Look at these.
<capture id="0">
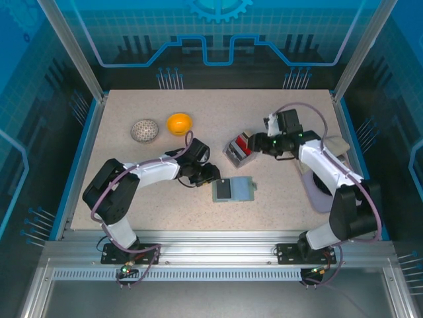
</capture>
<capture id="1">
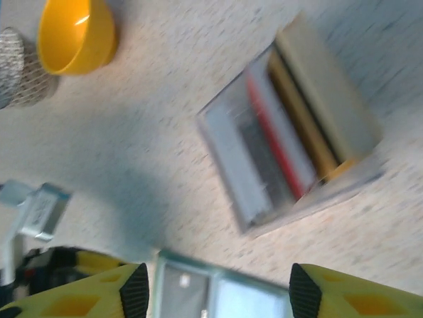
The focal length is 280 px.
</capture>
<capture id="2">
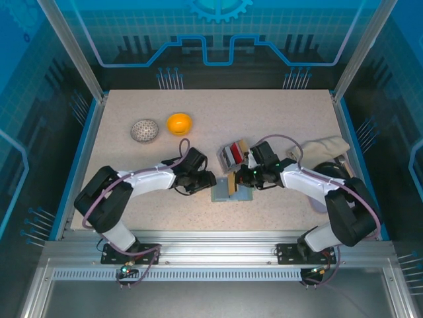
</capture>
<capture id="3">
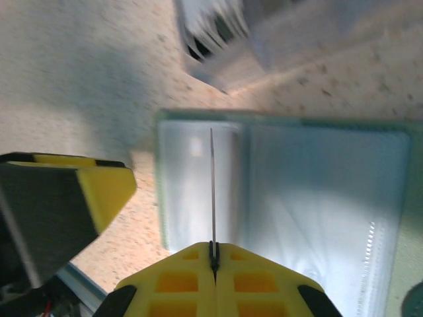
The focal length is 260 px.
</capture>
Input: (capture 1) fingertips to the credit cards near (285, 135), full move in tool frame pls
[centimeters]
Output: right: 4 centimeters, up: 2 centimeters and forward: 9 centimeters
